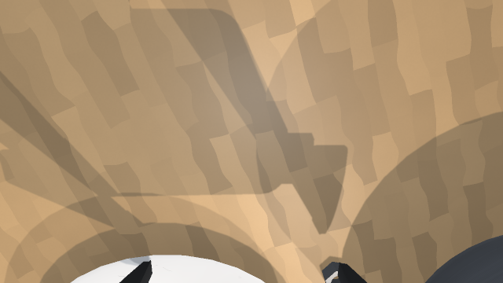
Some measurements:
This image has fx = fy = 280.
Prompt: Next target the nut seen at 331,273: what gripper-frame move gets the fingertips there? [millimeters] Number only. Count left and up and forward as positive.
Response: [-53, -18, 14]

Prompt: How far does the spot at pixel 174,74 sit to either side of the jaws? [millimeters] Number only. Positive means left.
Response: 35

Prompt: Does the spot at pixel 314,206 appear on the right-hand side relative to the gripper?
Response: Yes.

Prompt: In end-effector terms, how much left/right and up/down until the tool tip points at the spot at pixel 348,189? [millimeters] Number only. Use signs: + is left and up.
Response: [-61, 36]

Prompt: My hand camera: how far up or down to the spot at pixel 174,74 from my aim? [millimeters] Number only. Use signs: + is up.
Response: 102

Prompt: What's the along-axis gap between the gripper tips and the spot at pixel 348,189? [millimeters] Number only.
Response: 23

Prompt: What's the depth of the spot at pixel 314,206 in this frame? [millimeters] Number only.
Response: 165

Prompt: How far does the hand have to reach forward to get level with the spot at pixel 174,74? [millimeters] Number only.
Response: 21

